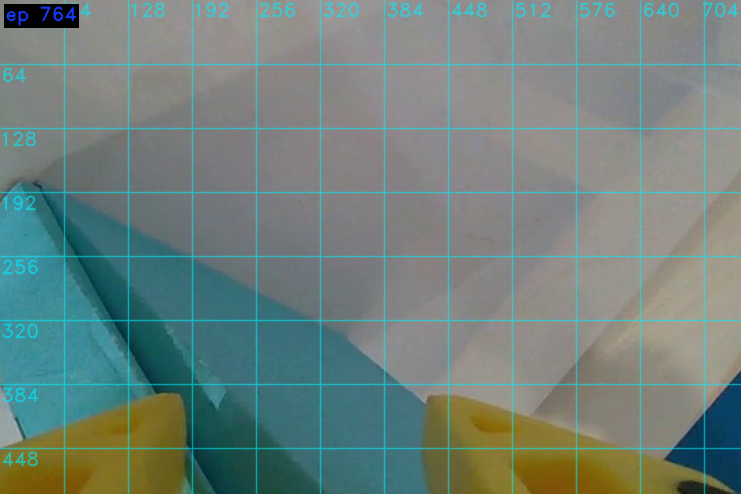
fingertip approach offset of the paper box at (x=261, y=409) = 0.7 centimeters
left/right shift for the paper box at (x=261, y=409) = 0.7 centimeters to the left
